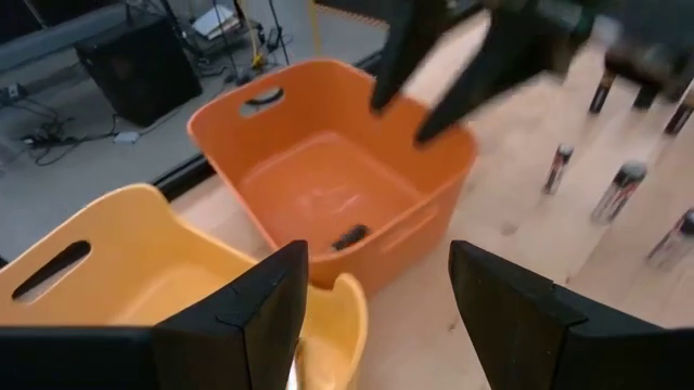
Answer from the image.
Would you need to add to the yellow bin near (153, 264)'s x-coordinate to reach the centre's x?
Answer: Yes
If a wipe transition reveals the image starting from the right edge, is the gripper revealed before or after the copper-topped dark battery near (673, 124)?
Answer: After
Would pushing the silvery battery near (670, 249) toward the gripper mean moving it rightward in the camera's view?
Answer: No
